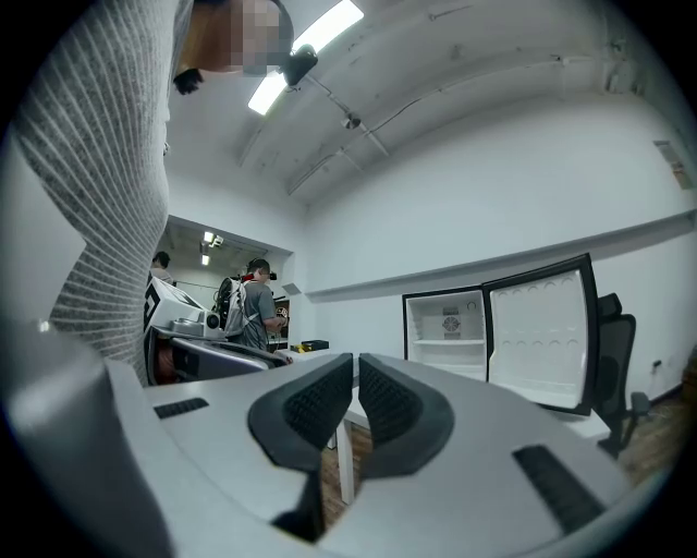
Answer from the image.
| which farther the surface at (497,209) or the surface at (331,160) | The surface at (331,160) |
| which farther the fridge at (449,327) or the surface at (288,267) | The surface at (288,267) |
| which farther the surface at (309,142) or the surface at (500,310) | The surface at (309,142) |
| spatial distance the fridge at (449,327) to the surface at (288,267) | 2.50 m |
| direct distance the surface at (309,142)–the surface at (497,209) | 2.43 m |
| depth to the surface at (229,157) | 1.92 m |
